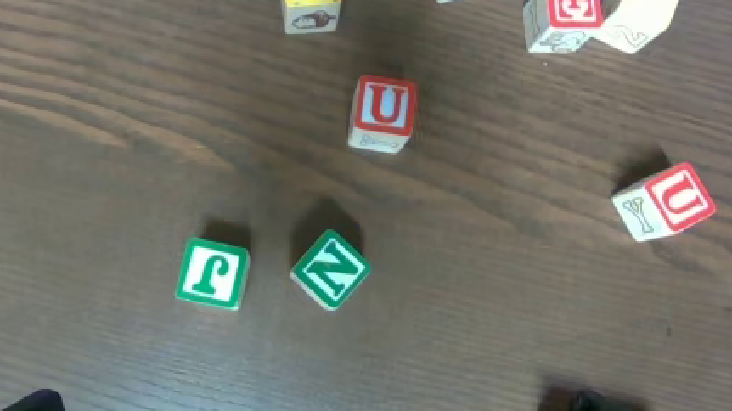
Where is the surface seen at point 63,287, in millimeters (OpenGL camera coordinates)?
(-160, -43, -275)

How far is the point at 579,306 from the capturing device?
0.32m

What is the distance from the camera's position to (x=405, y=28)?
33.5cm

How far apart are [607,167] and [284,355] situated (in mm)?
214

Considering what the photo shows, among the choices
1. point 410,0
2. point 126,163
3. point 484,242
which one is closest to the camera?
point 126,163

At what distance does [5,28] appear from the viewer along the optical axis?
0.30 metres

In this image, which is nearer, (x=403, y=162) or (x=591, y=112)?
(x=403, y=162)

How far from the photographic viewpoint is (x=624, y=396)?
0.31 meters

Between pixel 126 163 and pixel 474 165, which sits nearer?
pixel 126 163

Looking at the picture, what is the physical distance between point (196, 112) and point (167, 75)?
0.03m

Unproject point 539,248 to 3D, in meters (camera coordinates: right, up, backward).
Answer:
(0.096, -0.025, -0.320)

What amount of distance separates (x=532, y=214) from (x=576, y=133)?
2.25 inches

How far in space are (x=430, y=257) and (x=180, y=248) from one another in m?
0.14

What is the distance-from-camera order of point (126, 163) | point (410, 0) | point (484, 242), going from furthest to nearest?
1. point (410, 0)
2. point (484, 242)
3. point (126, 163)

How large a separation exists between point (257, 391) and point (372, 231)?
0.346 ft

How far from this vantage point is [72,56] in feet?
0.99

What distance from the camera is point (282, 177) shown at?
0.30m

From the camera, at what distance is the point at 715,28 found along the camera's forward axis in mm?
366

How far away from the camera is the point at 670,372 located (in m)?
0.32

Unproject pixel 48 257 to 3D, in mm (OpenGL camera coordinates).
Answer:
(-169, -27, -277)

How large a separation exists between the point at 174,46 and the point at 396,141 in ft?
0.46

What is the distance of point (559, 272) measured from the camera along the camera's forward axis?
319 millimetres

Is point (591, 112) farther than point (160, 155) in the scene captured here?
Yes
